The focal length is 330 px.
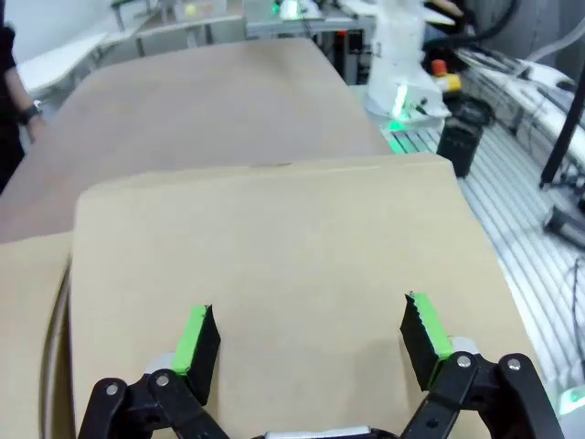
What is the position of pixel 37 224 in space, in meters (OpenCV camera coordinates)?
(-0.319, 0.000, 0.329)

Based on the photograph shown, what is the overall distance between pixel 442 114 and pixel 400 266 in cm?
70.7

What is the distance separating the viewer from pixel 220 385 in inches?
5.08

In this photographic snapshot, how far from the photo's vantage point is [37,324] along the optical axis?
152mm

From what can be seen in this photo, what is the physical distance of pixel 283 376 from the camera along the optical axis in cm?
13.3

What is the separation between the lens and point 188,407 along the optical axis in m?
0.077

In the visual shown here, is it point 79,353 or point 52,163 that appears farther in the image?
point 52,163

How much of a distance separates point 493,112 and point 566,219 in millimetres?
411

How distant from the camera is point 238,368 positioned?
0.442 ft

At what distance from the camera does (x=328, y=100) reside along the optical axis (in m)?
0.512

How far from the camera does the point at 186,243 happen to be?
0.174 meters

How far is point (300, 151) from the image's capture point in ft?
1.351

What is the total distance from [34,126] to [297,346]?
74.9 centimetres

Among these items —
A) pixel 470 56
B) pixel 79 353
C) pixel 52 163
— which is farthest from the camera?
pixel 470 56

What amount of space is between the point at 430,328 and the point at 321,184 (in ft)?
0.391

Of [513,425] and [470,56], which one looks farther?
[470,56]

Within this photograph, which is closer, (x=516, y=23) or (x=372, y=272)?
(x=372, y=272)

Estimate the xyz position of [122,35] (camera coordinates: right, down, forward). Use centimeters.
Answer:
(-84.8, -94.1, 130.7)

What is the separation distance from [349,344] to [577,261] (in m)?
0.591

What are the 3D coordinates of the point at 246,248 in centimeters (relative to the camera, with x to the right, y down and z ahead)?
(-2.4, 1.3, 17.4)

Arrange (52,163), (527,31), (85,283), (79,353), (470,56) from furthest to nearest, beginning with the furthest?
(527,31) → (470,56) → (52,163) → (85,283) → (79,353)

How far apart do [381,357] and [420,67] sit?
2.397 feet

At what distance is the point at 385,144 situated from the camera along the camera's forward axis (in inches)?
16.72
